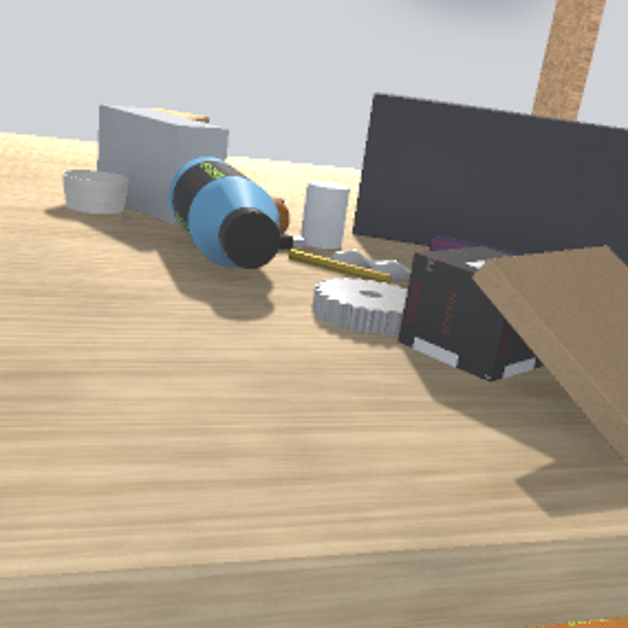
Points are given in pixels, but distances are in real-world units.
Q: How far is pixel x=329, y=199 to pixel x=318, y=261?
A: 2.3 inches
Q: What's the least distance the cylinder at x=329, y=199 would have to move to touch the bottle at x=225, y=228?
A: 1.6 inches
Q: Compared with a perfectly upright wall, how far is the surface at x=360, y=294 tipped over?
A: 89 degrees
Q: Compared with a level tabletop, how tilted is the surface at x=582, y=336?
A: 30 degrees
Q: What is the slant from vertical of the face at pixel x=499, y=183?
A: 0 degrees
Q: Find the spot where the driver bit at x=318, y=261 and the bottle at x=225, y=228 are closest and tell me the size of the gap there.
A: 0.9 inches
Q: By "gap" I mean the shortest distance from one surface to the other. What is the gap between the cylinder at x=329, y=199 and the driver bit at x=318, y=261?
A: 1.5 inches
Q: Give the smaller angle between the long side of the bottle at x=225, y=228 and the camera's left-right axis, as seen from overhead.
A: 71 degrees
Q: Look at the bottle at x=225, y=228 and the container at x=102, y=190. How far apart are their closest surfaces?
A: 2.0 inches
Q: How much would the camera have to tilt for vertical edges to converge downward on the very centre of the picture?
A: 73 degrees
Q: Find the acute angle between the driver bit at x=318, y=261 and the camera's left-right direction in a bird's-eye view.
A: 28 degrees
